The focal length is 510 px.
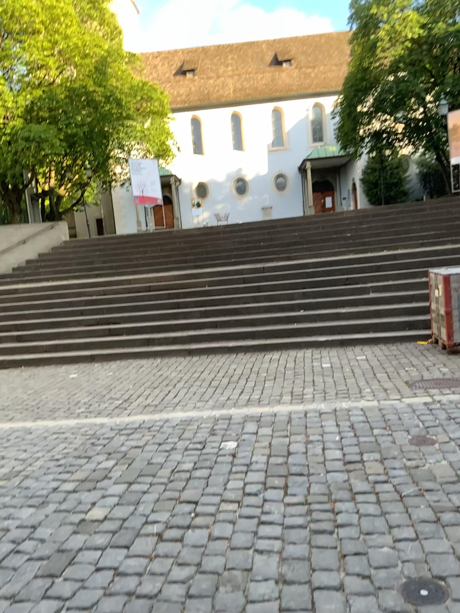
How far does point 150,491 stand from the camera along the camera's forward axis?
10.5ft

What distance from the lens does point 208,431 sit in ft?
14.4

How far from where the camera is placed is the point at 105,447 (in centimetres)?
417

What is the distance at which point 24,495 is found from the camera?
3305mm

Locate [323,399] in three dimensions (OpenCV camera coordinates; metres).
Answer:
(0.91, 0.97, 4.91)

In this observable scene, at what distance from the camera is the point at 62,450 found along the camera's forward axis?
13.8ft

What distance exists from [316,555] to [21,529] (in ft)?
5.38

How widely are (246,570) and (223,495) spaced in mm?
809

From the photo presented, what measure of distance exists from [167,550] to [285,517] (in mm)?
640

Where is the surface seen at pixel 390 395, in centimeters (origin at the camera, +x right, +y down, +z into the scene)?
(153, 91, 484)

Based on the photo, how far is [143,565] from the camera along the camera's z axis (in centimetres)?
235

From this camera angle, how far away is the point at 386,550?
227cm

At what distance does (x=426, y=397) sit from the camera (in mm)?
4660

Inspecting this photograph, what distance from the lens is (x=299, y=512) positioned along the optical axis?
8.95 ft

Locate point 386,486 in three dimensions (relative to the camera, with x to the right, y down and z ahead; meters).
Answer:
(0.92, 1.09, 2.97)
